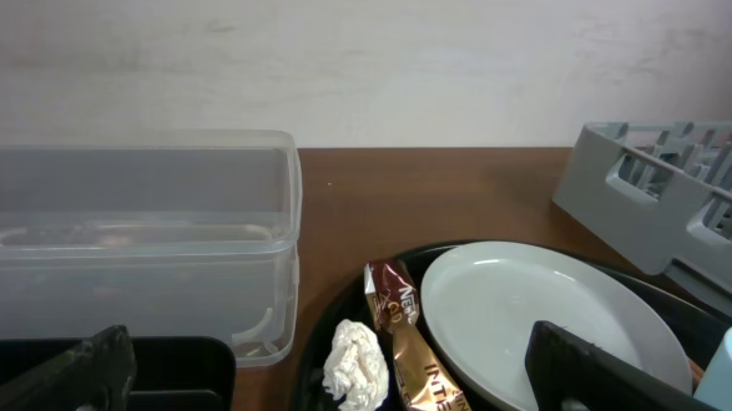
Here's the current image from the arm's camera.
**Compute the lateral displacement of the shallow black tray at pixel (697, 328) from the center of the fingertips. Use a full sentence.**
To line the gripper up with the shallow black tray at pixel (697, 328), it needs to move 11.6 in to the right.

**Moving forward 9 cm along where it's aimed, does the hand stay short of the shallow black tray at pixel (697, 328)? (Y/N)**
Y

